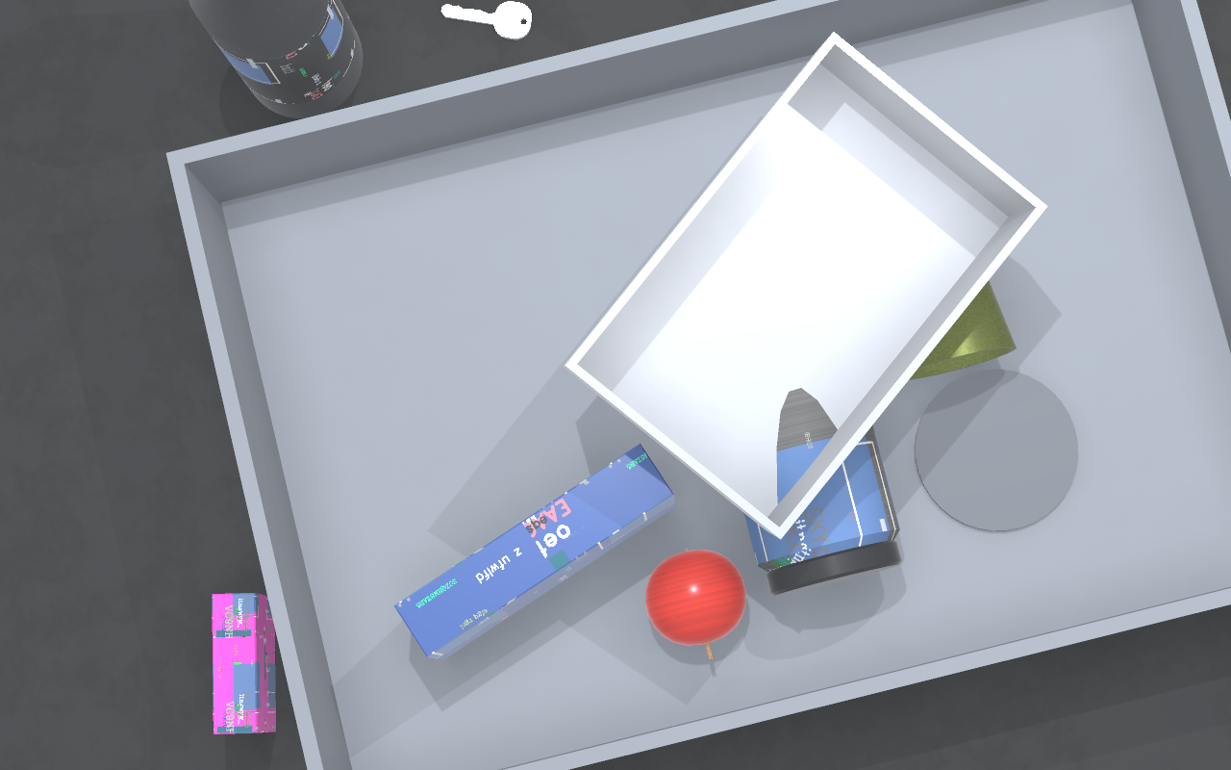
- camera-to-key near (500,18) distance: 163 centimetres
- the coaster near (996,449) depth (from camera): 158 centimetres
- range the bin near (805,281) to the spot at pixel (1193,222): 27 centimetres
